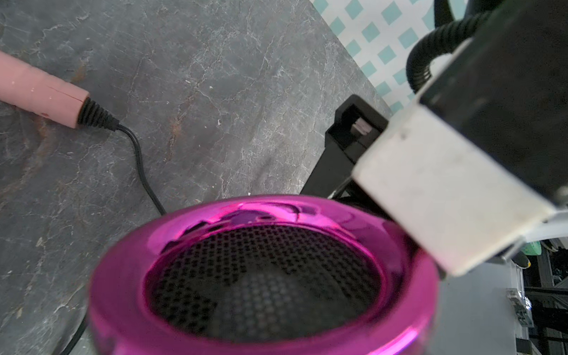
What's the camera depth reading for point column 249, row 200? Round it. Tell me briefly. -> Roughly 0.07 m from the viewpoint.
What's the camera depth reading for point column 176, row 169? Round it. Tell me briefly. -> Roughly 0.25 m from the viewpoint.
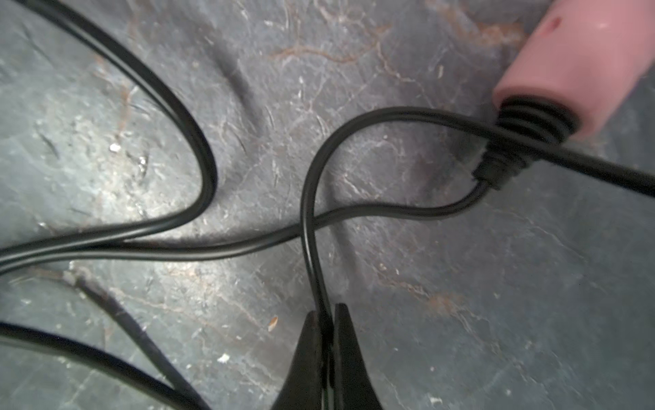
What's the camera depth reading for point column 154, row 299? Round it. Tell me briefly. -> Roughly 0.09 m from the viewpoint.
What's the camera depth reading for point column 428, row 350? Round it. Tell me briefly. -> Roughly 0.12 m from the viewpoint.
